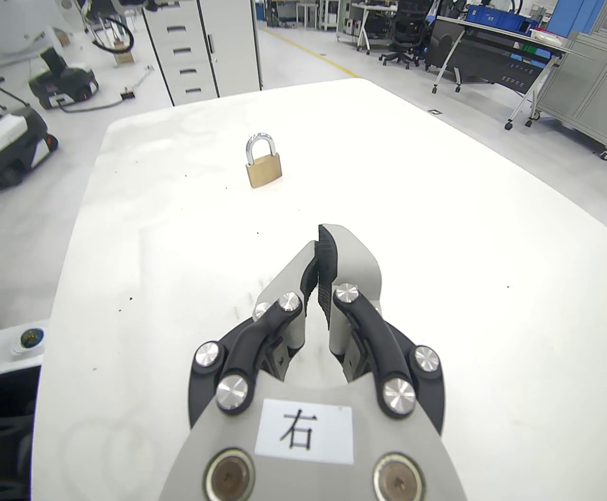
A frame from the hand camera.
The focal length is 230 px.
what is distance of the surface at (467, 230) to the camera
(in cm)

Roughly 24 centimeters.

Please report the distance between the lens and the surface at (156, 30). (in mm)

Roughly 1559 millimeters.

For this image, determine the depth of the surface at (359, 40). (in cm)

Roughly 404 centimeters.

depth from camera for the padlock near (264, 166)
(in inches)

Roughly 11 inches.

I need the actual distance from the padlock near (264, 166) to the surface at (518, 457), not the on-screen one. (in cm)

Roughly 33 centimeters.

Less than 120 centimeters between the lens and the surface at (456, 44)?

No.

